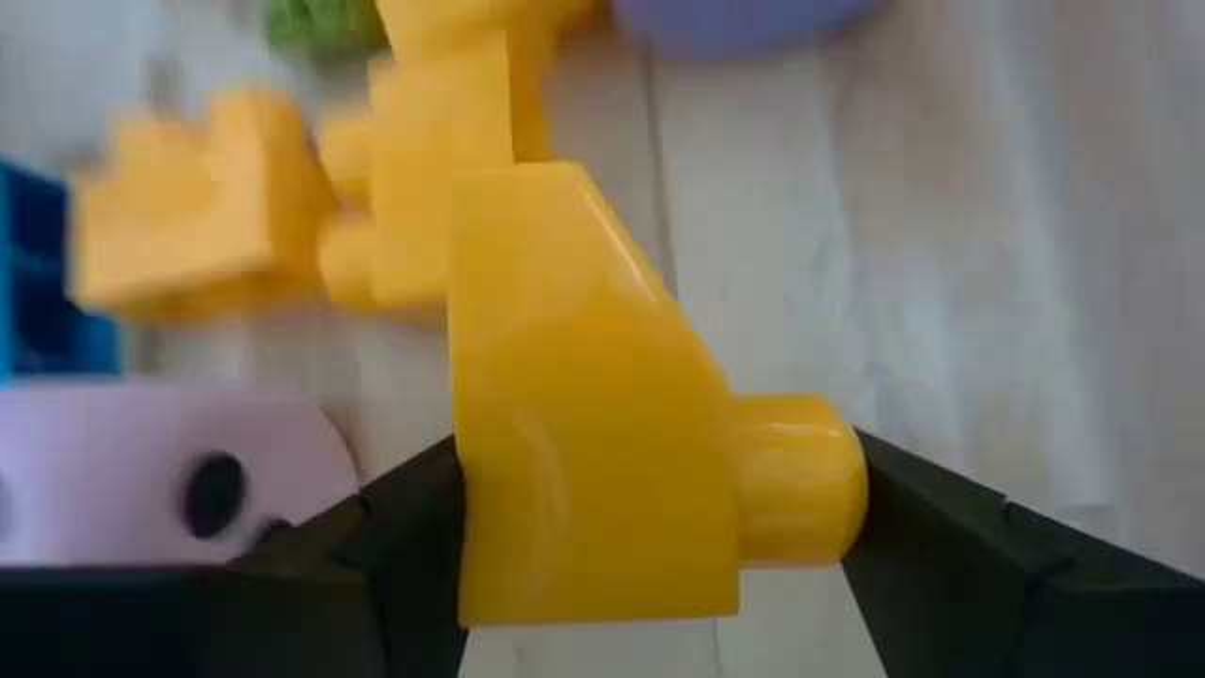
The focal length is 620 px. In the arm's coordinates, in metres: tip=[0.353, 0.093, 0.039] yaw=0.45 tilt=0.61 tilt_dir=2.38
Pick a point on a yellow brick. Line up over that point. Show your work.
Yellow brick: at (592, 469)
Spot straight below the gripper: (663, 444)
Error right in the image ≈ -0.005 m
Error up in the image ≈ -0.004 m
Image right, in the arm's axes = (cos(yaw), sin(yaw)) = (cos(0.45), sin(0.45)) = (0.900, 0.435)
Image up, in the arm's axes = (-sin(yaw), cos(yaw)) = (-0.435, 0.900)
Move = error right × image right + error up × image up = -0.005 × (0.900, 0.435) + (-0.004) × (-0.435, 0.900) = (-0.003, -0.006) m
New position = tip + move = (0.353, 0.093) + (-0.003, -0.006) = (0.350, 0.087) m
Distance to move = √((-0.003)² + (-0.006)²) = 0.007 m
Lined up already (within 0.02 m)? 0.007 < 0.02, so yes
